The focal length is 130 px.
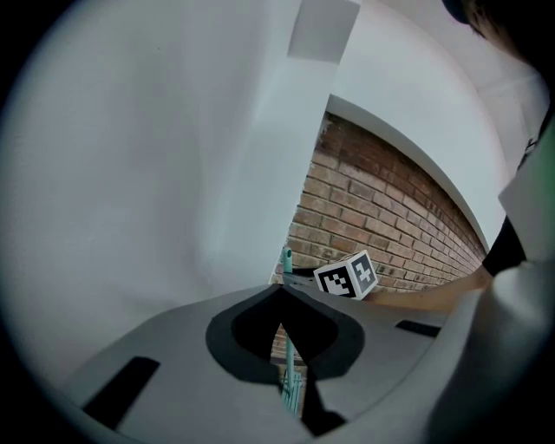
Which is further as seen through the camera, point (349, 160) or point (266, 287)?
point (349, 160)

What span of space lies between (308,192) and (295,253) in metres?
0.25

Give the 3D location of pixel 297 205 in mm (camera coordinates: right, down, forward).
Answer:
(70, -57, 484)

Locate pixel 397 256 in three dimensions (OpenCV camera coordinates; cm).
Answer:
(59.6, 18.2, 51.4)

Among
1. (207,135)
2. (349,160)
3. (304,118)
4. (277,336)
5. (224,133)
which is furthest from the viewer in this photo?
(277,336)

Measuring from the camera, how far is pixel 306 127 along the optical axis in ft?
0.85

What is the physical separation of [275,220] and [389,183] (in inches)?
21.48

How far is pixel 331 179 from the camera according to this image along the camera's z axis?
0.47 metres

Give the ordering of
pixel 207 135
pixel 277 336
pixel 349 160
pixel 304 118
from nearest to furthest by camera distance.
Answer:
pixel 207 135 < pixel 304 118 < pixel 349 160 < pixel 277 336

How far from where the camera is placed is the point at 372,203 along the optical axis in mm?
478

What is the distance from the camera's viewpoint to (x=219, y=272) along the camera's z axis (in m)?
0.31

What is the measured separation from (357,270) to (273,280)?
433 millimetres

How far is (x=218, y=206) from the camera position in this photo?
25.8 cm

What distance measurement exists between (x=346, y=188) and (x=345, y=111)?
11.02 inches

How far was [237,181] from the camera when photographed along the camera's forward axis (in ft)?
0.90

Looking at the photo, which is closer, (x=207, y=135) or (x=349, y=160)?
(x=207, y=135)

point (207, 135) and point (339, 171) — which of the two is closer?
point (207, 135)

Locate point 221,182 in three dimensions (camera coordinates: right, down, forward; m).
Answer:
(-0.111, -0.073, 0.236)

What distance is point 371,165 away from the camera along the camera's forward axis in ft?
1.48

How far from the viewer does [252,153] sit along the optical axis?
10.48 inches

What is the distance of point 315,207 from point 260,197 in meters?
0.27

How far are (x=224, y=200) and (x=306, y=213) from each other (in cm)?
31.2

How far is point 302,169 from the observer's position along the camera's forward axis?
10.79 inches
